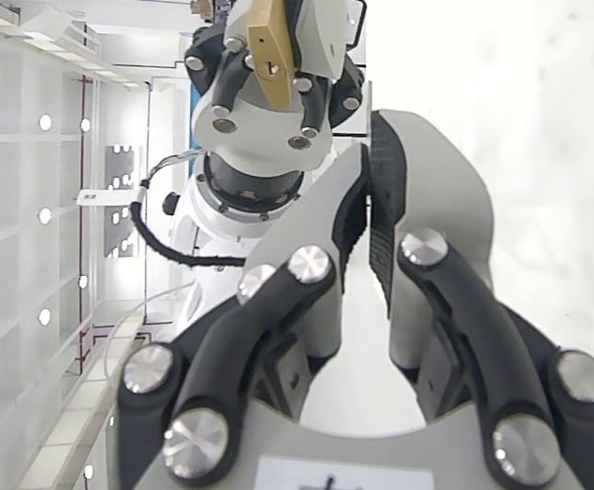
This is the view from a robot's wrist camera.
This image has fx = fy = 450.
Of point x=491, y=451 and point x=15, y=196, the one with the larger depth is point x=15, y=196.
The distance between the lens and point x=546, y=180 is twenty-six centimetres.
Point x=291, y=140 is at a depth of twenty-four centimetres.
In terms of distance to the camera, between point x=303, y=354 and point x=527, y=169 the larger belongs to point x=527, y=169.
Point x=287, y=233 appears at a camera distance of ten centimetres.
